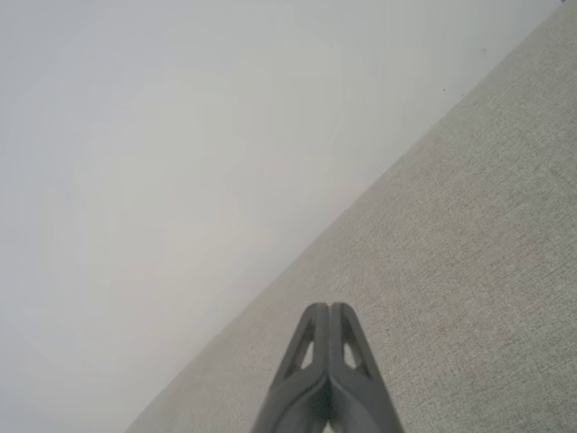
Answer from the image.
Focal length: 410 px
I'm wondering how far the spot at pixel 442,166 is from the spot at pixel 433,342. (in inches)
Best guess: 6.4 inches.
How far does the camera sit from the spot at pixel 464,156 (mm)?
Its depth is about 321 millimetres.
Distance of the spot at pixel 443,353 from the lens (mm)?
218 millimetres from the camera.
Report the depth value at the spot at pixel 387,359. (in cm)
That's 25.1 centimetres.
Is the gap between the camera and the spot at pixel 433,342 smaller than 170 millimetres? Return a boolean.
False
